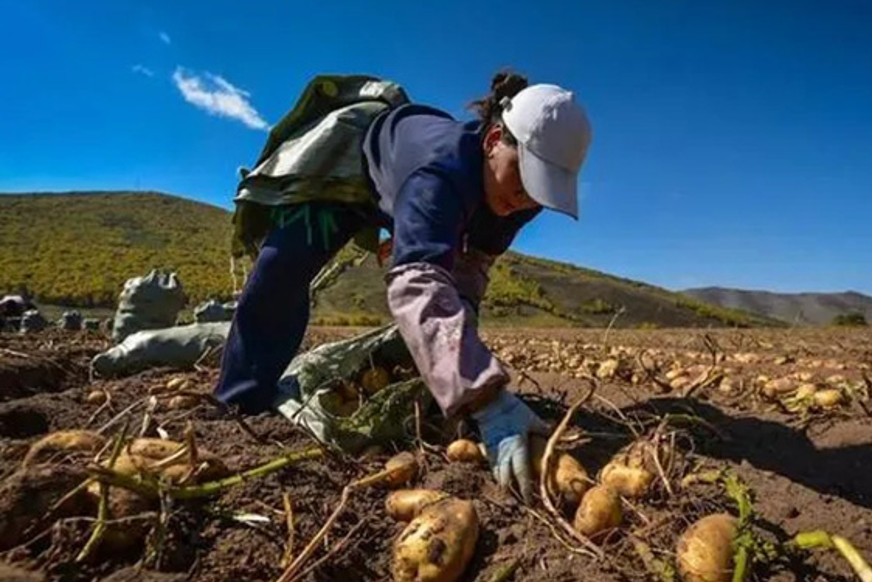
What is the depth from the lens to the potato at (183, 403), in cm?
263.6
